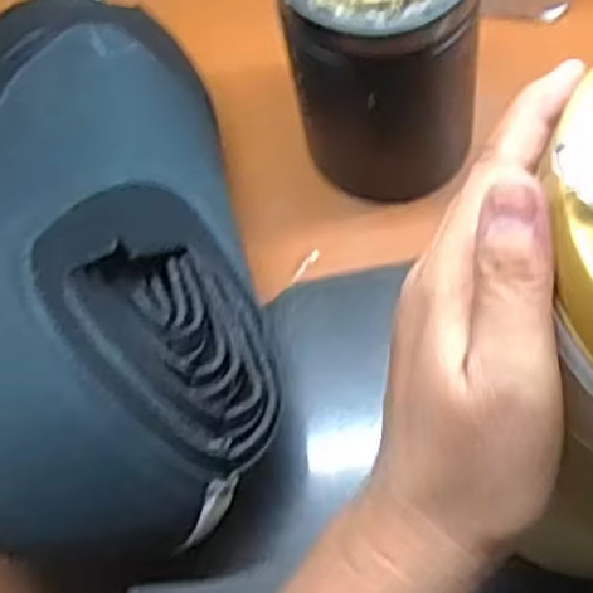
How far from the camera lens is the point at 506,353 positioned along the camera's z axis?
0.224 m

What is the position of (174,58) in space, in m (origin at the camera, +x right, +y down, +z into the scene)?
(-0.062, -0.124, 0.467)

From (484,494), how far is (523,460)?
1.4 centimetres

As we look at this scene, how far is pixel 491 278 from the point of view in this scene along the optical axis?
22.8 cm

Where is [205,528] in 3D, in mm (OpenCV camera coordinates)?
(-34, 90, 361)

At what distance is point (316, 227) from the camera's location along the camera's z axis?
48.0cm

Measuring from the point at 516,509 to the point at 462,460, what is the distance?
2.2 centimetres

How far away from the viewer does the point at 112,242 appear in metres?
0.384

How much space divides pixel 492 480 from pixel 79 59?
1.036 ft

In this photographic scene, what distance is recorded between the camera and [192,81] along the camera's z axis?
0.467 meters

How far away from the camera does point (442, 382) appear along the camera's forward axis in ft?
0.762

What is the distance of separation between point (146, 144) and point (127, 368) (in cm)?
12.7

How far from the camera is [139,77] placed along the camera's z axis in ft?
1.463

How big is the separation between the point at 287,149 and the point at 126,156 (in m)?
0.103

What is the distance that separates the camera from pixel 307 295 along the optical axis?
0.442m

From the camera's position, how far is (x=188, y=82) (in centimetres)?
46.3

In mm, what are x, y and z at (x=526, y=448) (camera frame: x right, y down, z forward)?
(60, 40, 227)
